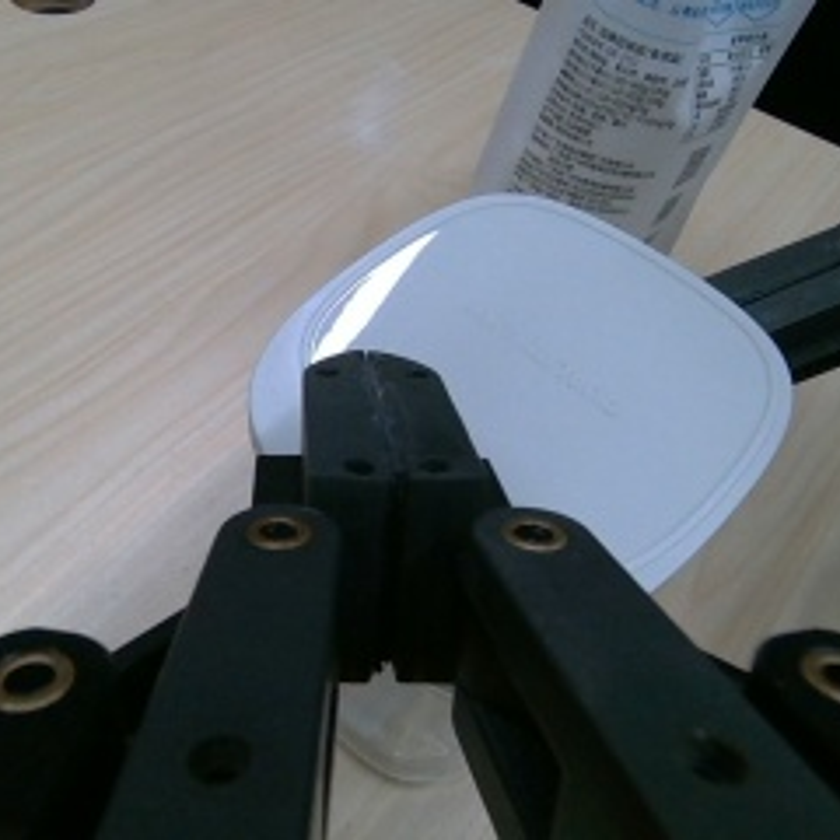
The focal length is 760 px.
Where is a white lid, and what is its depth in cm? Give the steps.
Pixel: (617, 376)
Edge pixels: (315, 294), (771, 454)
Apparent span = sqrt((771 - 315)^2 + (454 - 294)^2) = 483 px
Real span: about 7.8 cm
Distance from the camera = focal length * real span / apparent span = 760 * 7.8 / 483 = 12.3 cm
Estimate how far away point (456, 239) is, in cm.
14.9
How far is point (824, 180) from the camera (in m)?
0.42
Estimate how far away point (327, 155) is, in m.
0.37
